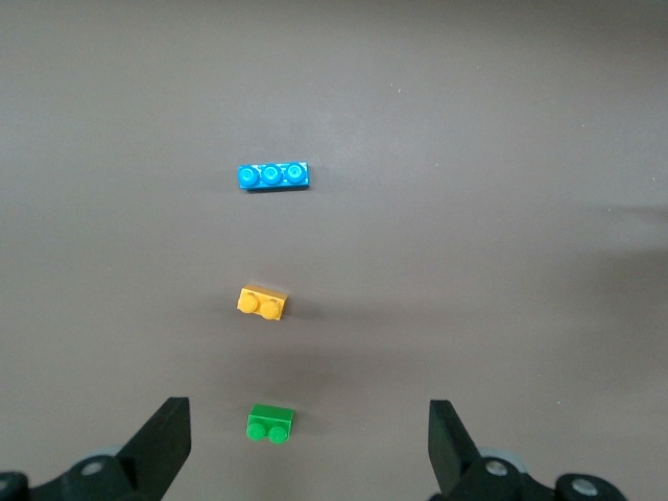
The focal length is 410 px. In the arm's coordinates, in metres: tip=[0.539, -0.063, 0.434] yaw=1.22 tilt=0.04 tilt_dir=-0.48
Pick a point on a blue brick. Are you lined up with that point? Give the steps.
Blue brick: at (273, 176)
Going straight down, the gripper lands at: (332, 259)
Offset right in the image ≈ -0.074 m
Offset up in the image ≈ 0.119 m
Image right, in the arm's axes = (cos(yaw), sin(yaw)) = (cos(1.22), sin(1.22)) = (0.344, 0.939)
Image up, in the arm's axes = (-sin(yaw), cos(yaw)) = (-0.939, 0.344)
Move = offset right × image right + offset up × image up = -0.074 × (0.344, 0.939) + 0.119 × (-0.939, 0.344) = (-0.137, -0.029) m
New position = tip + move = (0.539, -0.063) + (-0.137, -0.029) = (0.402, -0.092) m
Distance to move = √((-0.137)² + (-0.029)²) = 0.140 m
Lined up (within 0.02 m)? 0.140 ≥ 0.02, so no
